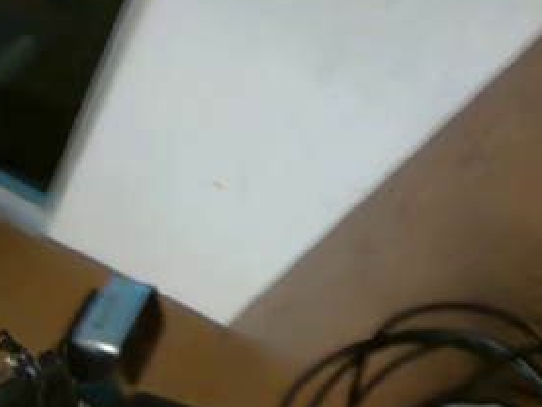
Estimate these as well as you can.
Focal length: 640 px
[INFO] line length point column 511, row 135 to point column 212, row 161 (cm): 46
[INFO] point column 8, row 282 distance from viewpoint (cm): 110
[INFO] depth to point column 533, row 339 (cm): 37
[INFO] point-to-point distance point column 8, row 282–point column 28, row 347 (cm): 11
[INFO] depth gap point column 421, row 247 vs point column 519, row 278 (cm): 17
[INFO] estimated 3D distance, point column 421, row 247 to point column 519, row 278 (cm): 17
